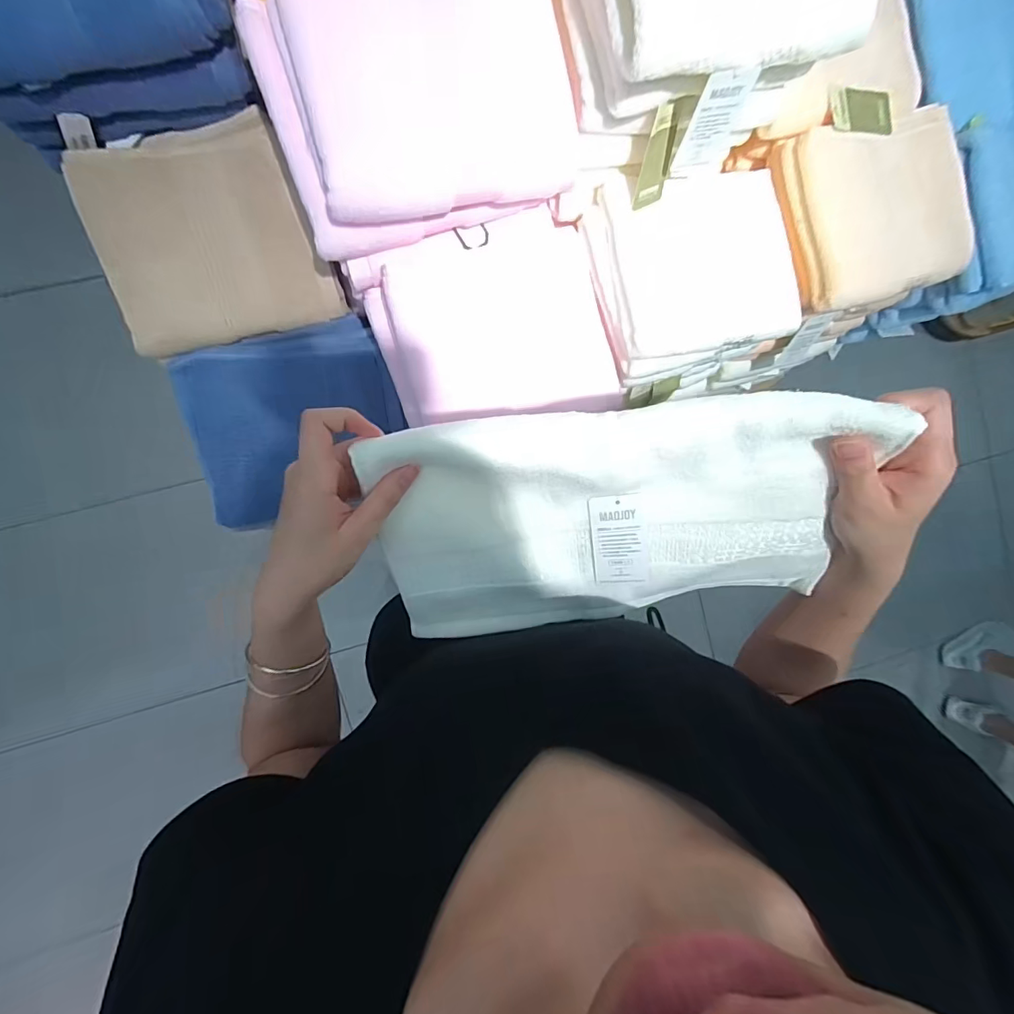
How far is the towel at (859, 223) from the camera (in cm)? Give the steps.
Edges: (786, 232), (967, 188)
Actual size ~ 18.4 cm
Size in pixels = sqrt((967 - 786)**2 + (232 - 188)**2) = 186 px
Focal length ~ 470 px
Distance from the camera = focal length * actual size / size in pixels = 470 * 18.4 / 186 = 46.5 cm
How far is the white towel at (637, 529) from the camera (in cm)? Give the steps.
Edges: (360, 490), (921, 414)
Actual size ~ 39.9 cm
Size in pixels = sqrt((921 - 360)**2 + (490 - 414)**2) = 566 px
Distance from the camera = focal length * actual size / size in pixels = 470 * 39.9 / 566 = 33.1 cm
